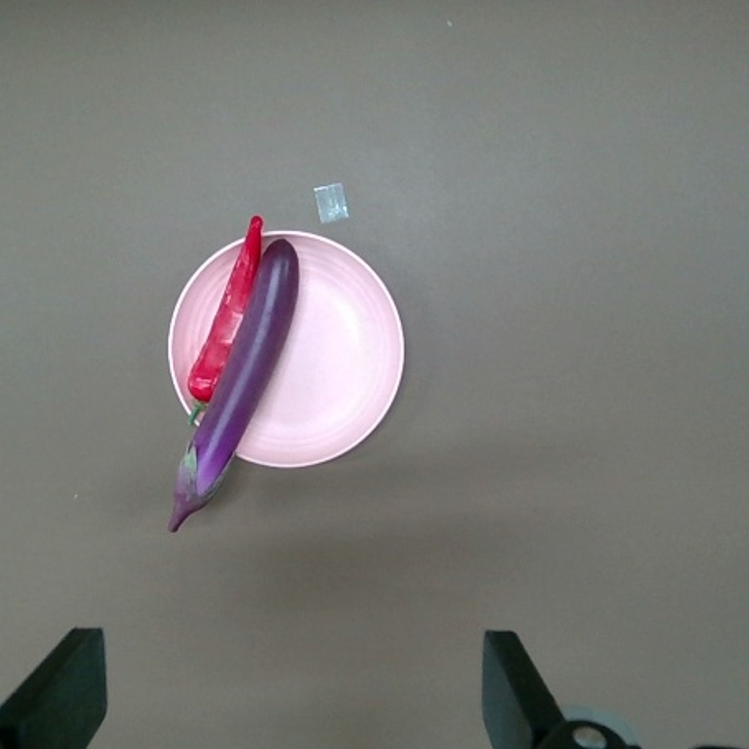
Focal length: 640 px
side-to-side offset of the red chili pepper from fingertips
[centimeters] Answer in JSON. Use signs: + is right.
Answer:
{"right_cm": -9.4}
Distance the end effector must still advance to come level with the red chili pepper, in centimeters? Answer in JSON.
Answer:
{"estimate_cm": 37.4}
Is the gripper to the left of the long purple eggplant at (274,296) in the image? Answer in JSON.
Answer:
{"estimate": false}
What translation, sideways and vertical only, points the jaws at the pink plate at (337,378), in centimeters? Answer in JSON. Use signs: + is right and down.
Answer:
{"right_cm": 1.0, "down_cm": -4.9}
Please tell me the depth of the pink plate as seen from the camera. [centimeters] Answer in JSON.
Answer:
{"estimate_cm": 54.9}
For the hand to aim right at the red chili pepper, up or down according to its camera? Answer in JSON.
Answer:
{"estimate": "up"}
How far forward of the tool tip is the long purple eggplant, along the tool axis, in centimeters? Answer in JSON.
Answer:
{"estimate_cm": 35.5}
